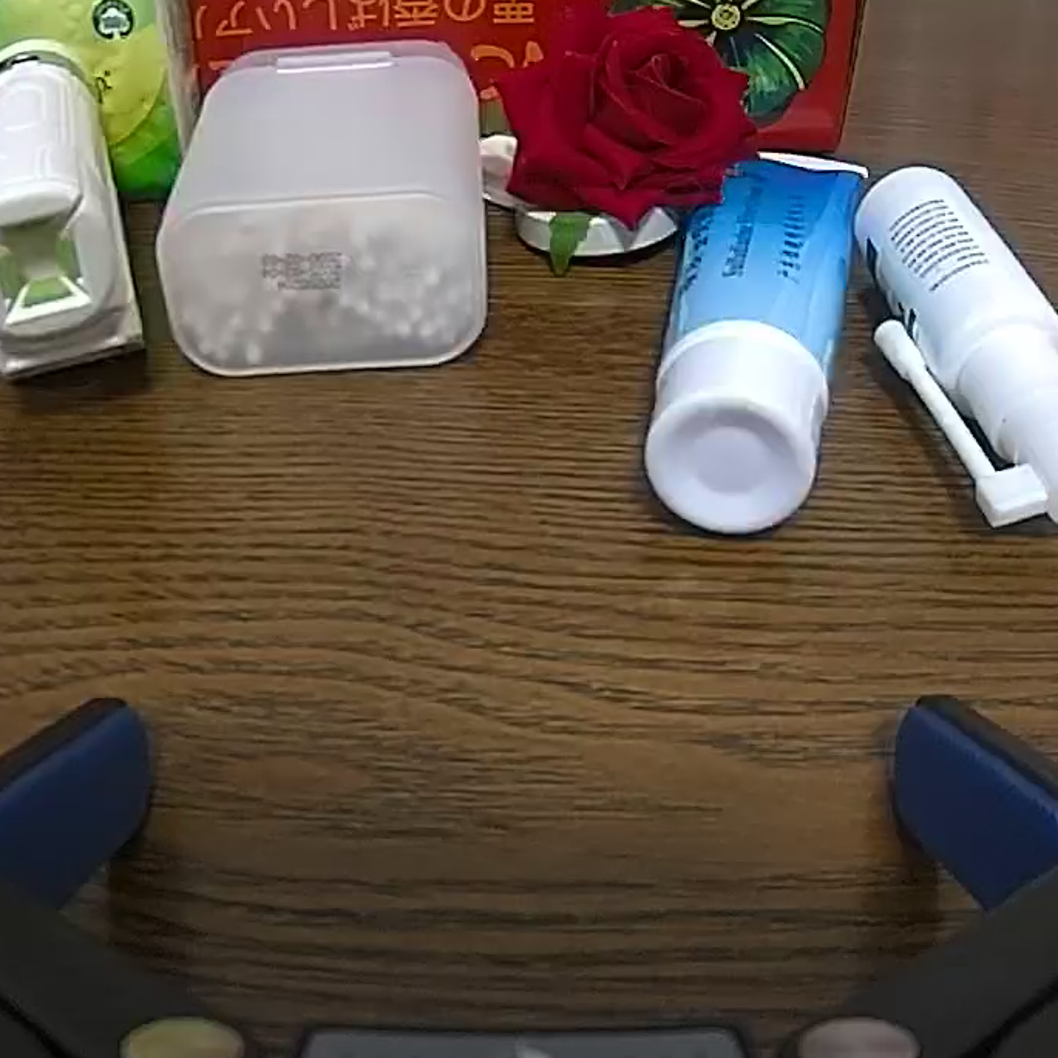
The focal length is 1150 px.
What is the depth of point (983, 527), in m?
0.193
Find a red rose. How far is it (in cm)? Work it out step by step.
Location: (632, 118)
Edge pixels: (511, 126), (743, 100)
Apparent size = √((743 - 511)² + (126 - 100)²) = 233 px
Actual size ≈ 5.2 cm
Depth = focal length · actual size / apparent size = 1150 · 5.2 / 233 = 25.7 cm
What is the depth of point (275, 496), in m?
0.199
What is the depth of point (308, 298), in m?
0.218
